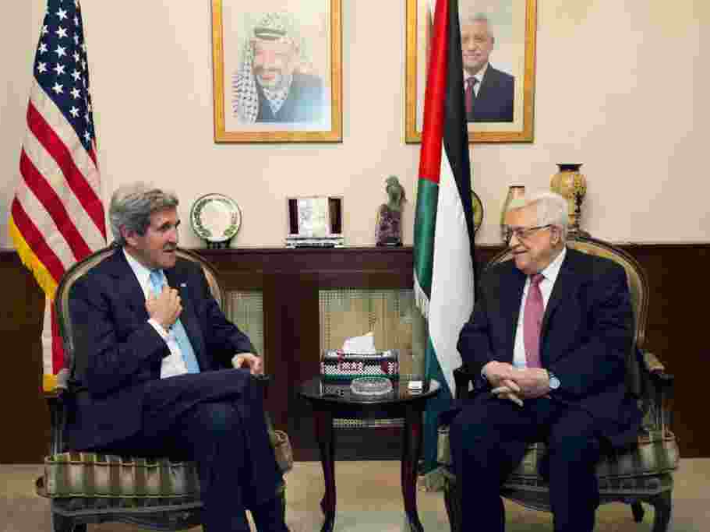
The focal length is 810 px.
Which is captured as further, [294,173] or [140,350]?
[294,173]

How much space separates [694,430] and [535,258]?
1.89m

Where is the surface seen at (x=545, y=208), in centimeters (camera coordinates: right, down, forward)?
(77, -23, 330)

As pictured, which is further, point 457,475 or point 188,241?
point 188,241

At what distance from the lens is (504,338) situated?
330 cm

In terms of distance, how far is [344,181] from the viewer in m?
4.57

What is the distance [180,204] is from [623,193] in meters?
2.50

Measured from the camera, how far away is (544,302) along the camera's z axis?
331 centimetres

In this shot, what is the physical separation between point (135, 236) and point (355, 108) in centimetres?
181

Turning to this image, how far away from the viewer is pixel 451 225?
401 centimetres

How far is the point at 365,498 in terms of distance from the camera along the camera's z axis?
12.9 ft

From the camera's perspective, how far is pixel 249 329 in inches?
177

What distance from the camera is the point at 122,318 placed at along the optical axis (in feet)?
10.1

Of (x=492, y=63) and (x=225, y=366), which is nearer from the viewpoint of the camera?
(x=225, y=366)

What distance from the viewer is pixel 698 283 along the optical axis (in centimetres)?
440

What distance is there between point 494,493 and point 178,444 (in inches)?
46.0

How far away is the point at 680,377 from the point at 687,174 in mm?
1134

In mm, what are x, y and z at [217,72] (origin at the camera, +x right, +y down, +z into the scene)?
(-753, -1065, 4456)

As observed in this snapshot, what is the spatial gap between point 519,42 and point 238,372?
8.46 ft

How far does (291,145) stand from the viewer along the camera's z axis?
14.9 ft

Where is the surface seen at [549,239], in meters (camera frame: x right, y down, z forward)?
(0.79, -0.11, 3.31)
